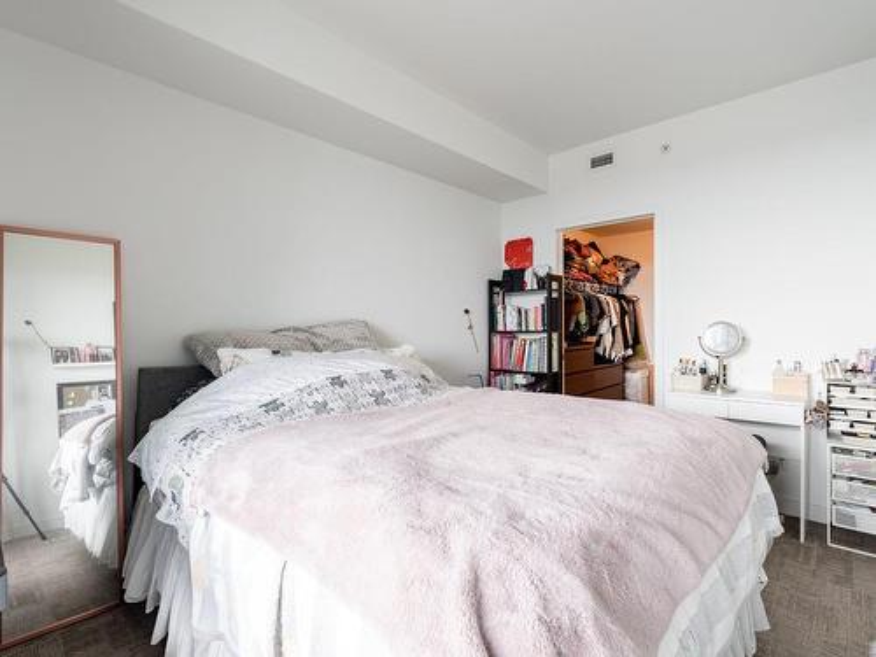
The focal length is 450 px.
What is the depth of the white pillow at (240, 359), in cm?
197.9
